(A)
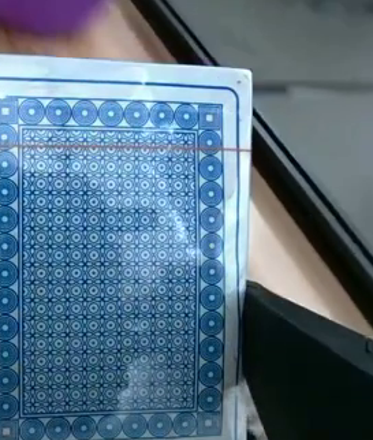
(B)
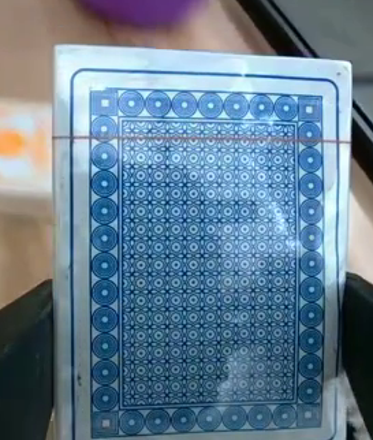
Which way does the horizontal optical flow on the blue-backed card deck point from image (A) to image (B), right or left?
Right.
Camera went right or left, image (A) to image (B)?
Left.
